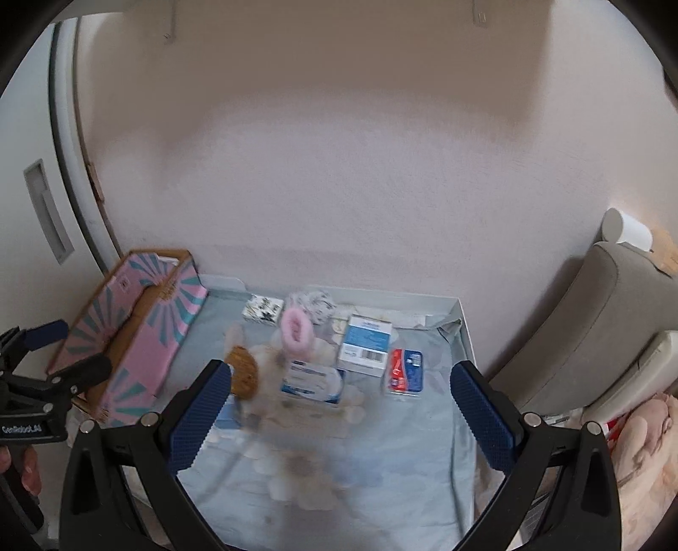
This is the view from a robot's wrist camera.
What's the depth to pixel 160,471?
4.2 cm
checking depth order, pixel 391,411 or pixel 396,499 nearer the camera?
pixel 396,499
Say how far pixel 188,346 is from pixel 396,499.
40.9 cm
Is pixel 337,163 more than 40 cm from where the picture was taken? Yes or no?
no
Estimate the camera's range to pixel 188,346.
40.5 cm
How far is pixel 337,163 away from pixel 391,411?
34.0 cm
